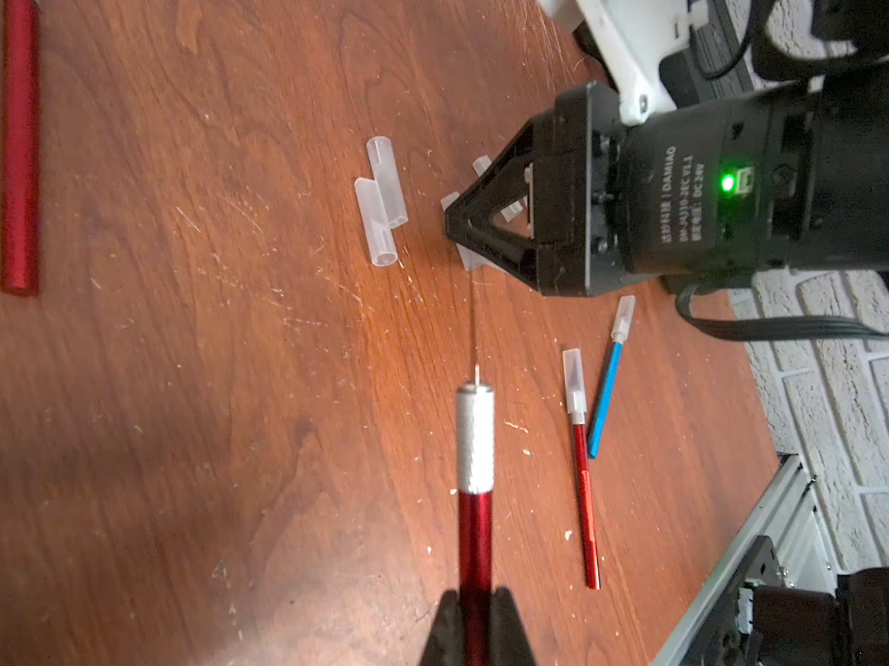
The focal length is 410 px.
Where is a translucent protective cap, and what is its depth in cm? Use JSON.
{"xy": [381, 246], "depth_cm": 19.4}
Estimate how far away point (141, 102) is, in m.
0.15
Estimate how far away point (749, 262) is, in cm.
14.6
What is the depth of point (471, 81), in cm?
28.0
